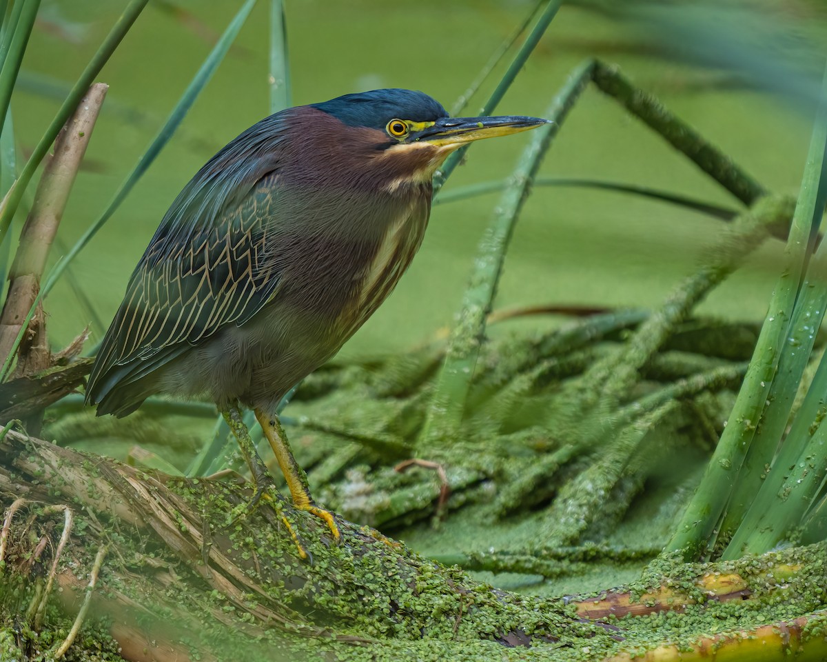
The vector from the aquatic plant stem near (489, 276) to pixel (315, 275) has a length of 23 cm.
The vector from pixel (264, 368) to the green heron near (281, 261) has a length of 5 cm.
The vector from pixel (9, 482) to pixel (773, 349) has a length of 30 cm.
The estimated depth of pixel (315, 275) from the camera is 54 cm.
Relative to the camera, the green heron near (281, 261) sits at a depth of 54 cm.
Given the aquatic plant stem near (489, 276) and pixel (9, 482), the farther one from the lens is the aquatic plant stem near (489, 276).
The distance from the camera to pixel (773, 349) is 52 cm.
